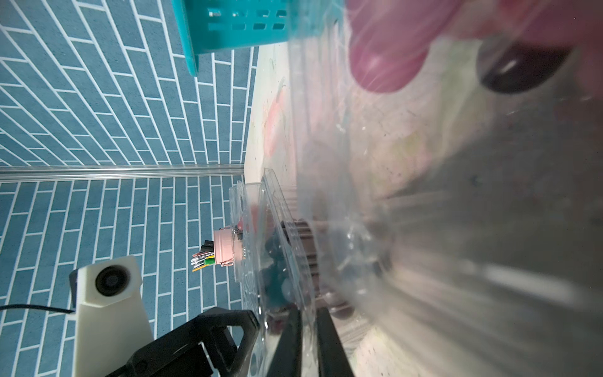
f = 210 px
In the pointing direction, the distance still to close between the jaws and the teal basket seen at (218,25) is 13.7cm.
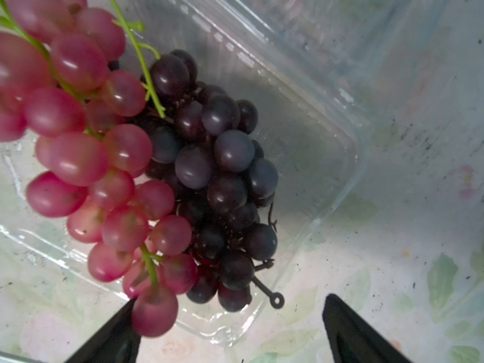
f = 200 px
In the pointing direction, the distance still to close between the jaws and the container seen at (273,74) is 9.6cm.
